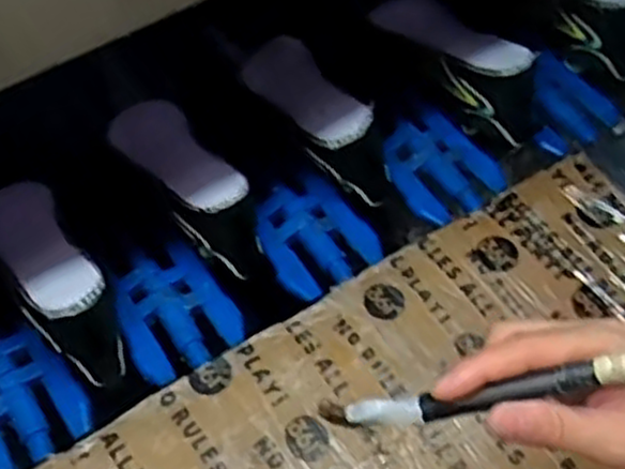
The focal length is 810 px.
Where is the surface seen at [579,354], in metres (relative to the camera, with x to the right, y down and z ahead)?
(0.125, 0.056, 0.381)

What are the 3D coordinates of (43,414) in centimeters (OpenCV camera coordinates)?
(-21.3, 14.3, 63.9)

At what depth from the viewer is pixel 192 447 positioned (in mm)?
583

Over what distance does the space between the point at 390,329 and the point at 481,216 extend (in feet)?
0.434

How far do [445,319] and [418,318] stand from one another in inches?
0.82

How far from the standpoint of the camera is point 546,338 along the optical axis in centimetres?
38.5

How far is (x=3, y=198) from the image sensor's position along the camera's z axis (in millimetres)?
689

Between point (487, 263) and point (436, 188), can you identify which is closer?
point (487, 263)

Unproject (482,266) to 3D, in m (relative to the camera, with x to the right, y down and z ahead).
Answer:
(0.138, 0.026, 0.661)

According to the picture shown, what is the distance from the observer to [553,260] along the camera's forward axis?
66.6 cm

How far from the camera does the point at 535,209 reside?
69.3cm

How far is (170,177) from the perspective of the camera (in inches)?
26.23

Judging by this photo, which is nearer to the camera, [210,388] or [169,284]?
[210,388]

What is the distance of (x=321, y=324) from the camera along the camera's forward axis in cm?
63.7

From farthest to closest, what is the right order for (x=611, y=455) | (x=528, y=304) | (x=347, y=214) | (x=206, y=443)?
1. (x=347, y=214)
2. (x=528, y=304)
3. (x=206, y=443)
4. (x=611, y=455)

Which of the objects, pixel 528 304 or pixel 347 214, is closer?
pixel 528 304

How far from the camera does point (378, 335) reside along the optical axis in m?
0.628

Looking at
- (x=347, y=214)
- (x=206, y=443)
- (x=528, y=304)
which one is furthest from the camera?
(x=347, y=214)

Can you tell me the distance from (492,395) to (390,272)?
0.920ft

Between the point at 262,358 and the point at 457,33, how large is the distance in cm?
36.3

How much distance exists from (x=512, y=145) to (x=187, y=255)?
0.319 metres

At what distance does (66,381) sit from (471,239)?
350mm

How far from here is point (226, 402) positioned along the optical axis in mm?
601
